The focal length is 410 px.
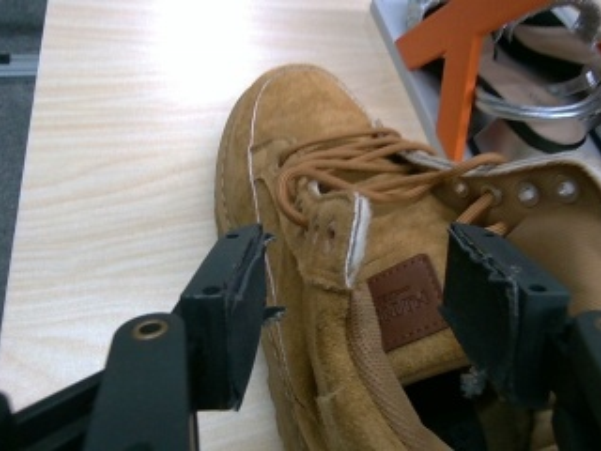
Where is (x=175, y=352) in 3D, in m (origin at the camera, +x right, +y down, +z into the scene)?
(-0.019, 0.019, 0.063)

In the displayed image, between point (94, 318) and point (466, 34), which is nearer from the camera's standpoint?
point (94, 318)

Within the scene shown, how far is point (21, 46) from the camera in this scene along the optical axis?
116.5 cm

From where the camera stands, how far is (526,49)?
1.224ft

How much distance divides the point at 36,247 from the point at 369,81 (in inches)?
10.79

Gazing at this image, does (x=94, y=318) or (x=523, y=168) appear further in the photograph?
(x=94, y=318)

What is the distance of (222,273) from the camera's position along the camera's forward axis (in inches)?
3.14

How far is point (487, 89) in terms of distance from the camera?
0.285m

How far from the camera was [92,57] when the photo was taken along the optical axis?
0.320 meters

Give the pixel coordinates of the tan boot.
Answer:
(340, 217)

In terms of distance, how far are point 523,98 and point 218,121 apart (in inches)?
8.56

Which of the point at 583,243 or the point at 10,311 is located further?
the point at 10,311

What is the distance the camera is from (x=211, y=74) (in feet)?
1.081

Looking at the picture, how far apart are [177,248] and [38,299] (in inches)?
2.98

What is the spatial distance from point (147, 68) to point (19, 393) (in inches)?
9.28

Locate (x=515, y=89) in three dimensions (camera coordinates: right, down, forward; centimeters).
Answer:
(15.5, -9.8, 28.2)

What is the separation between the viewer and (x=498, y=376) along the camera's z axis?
7.5 cm

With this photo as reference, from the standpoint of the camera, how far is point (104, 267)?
9.47 inches
